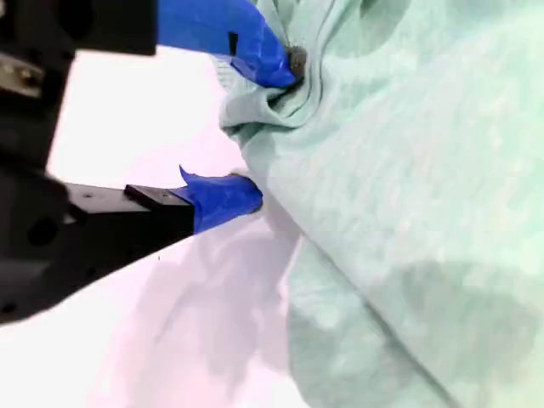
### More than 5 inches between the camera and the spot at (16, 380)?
yes

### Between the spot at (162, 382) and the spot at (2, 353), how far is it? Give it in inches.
7 inches

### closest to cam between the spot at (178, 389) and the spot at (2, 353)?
the spot at (178, 389)

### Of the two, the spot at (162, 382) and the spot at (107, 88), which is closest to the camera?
the spot at (162, 382)

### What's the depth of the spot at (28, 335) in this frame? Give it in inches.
10 inches

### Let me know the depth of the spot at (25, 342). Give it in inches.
10 inches

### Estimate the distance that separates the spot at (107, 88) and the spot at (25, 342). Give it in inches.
8 inches

